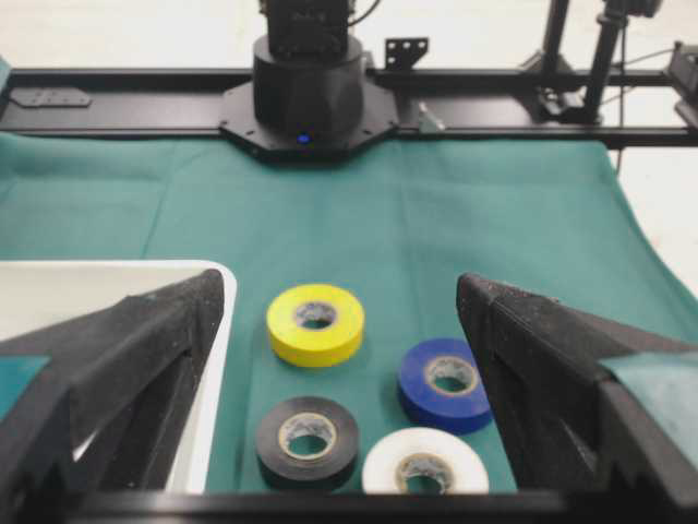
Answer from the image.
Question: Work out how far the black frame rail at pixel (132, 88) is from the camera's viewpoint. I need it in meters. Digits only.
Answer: 0.909

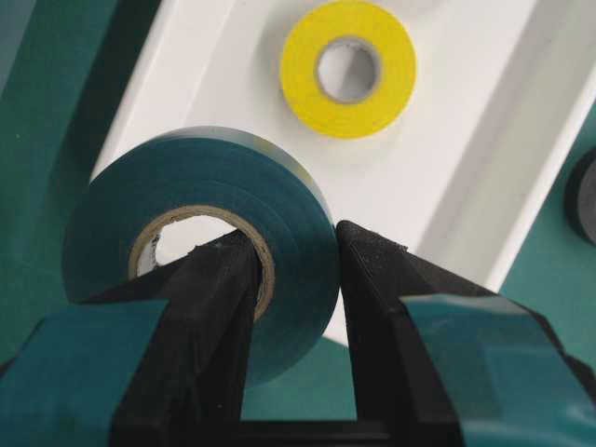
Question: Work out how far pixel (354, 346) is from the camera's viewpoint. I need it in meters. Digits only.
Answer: 0.140

